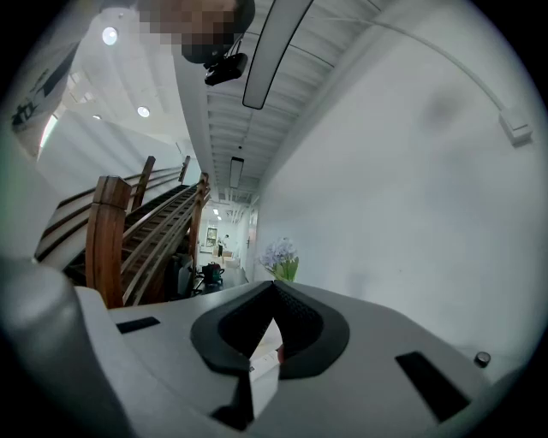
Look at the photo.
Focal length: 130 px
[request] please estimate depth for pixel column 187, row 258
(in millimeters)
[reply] Maybe 1739 mm.
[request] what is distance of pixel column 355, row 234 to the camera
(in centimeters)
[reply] Estimated at 56.5 cm.
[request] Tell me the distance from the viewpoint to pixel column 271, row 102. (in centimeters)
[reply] Estimated at 117.2 cm.
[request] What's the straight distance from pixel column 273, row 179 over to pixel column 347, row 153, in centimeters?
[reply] Just about 146.9 cm.
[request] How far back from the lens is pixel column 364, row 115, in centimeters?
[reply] Approximately 51.1 cm.
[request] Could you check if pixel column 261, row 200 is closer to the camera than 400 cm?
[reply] Yes
